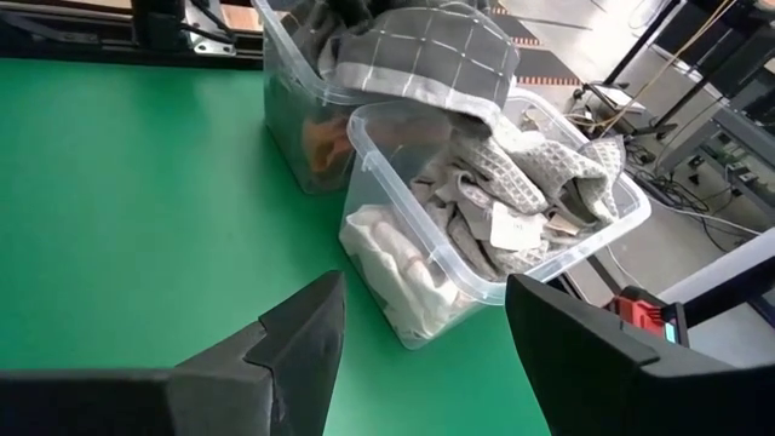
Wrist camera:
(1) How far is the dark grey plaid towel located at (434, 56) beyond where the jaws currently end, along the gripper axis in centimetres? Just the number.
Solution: 15.9
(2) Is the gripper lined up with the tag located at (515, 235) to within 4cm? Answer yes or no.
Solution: no
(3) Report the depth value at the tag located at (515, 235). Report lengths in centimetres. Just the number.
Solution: 23.7
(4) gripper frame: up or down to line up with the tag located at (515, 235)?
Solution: down
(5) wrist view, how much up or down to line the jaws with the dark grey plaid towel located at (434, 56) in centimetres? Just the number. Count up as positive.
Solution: 6.3
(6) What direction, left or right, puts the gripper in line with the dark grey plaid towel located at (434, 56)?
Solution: right
